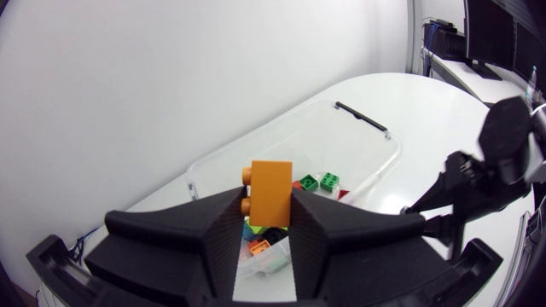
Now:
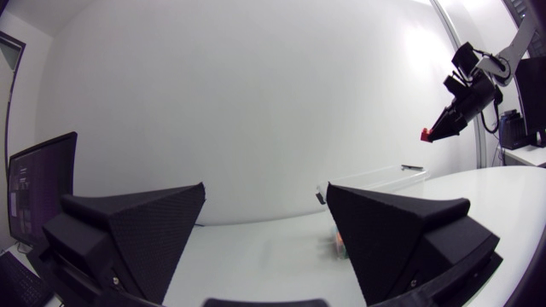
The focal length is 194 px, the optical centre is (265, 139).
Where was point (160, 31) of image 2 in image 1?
out of view
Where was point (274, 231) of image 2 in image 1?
hidden
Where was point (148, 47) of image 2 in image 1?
out of view
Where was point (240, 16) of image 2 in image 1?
out of view
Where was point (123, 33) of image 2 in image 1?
out of view
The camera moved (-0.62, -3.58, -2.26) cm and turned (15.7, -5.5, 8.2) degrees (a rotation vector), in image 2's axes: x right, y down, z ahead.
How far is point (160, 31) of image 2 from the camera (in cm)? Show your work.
Match in image 1: out of view, so can't triangulate
Estimated depth ≈ 81.5 cm
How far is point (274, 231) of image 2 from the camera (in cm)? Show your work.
Match in image 1: hidden, so can't triangulate
Estimated depth ≈ 63.6 cm
